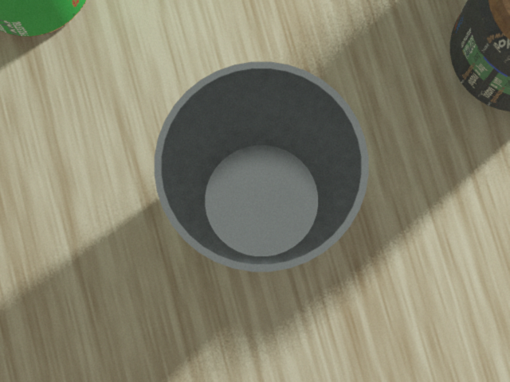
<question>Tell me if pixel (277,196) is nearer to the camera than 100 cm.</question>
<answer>yes</answer>
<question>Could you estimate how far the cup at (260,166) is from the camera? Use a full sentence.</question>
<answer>The cup at (260,166) has a depth from the camera of 53.3 cm.</answer>
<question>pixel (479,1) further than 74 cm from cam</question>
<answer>no</answer>
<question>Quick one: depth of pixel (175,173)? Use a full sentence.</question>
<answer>As far as I can tell, pixel (175,173) is 46.7 cm from the camera.</answer>
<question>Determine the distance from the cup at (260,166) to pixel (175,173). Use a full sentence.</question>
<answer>Between the cup at (260,166) and pixel (175,173), the distance is 7.7 cm.</answer>
